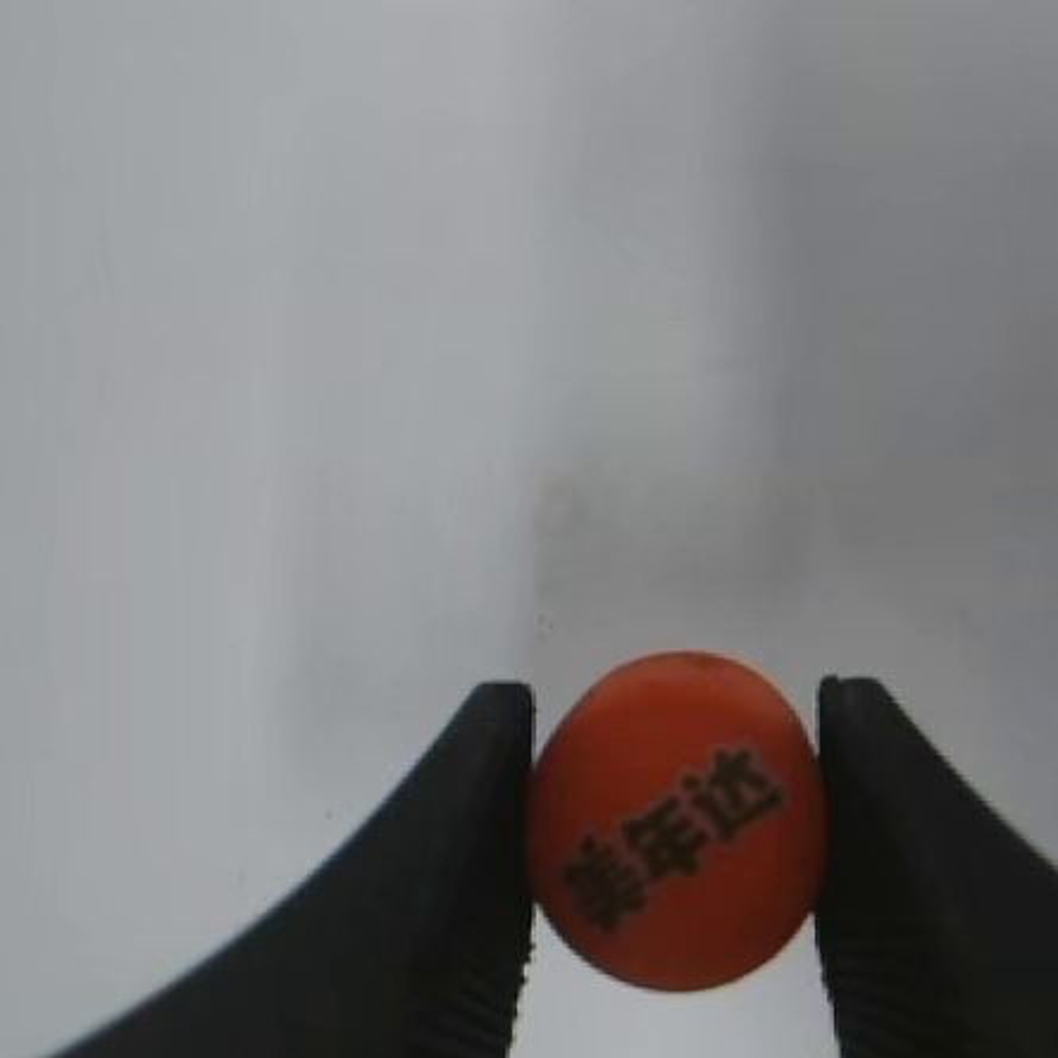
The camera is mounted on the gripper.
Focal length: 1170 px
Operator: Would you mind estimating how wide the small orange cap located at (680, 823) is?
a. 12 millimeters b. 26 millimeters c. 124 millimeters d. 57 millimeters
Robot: b
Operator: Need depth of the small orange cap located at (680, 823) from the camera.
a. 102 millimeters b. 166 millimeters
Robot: a
